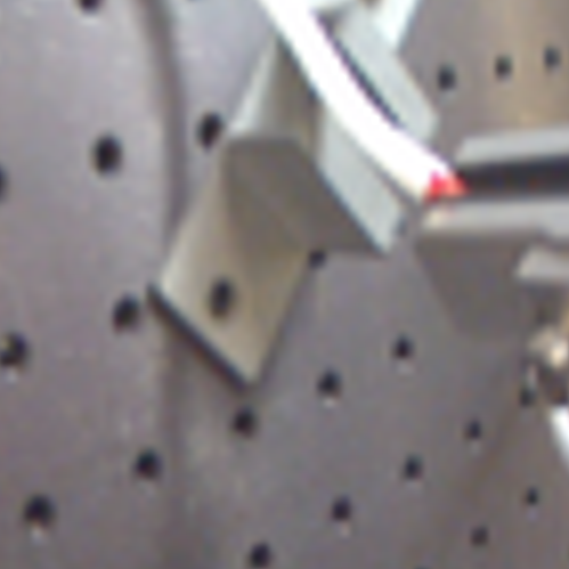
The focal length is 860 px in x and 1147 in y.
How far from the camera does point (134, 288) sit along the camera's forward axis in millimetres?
174

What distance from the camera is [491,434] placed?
0.246 metres

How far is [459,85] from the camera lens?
228 mm

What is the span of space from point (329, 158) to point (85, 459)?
0.067m

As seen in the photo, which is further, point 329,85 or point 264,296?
point 264,296

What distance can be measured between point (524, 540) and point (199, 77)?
0.155m

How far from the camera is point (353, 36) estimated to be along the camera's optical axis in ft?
0.560

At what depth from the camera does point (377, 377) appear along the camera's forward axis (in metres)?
0.216

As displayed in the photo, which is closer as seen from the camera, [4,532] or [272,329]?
[4,532]

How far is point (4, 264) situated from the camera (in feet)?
0.514

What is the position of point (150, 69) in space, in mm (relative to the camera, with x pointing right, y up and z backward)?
(-28, 33, -173)

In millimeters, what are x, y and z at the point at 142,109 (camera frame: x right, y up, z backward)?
(-29, 27, -172)

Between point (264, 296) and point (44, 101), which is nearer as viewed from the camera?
point (44, 101)

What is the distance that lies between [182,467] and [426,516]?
0.079 meters

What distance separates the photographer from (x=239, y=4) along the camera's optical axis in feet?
0.607

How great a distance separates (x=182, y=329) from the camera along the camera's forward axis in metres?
0.181

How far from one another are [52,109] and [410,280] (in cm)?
10.2

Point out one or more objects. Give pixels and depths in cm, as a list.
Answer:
- bent grey metal fixture (272, 174): 17.8 cm
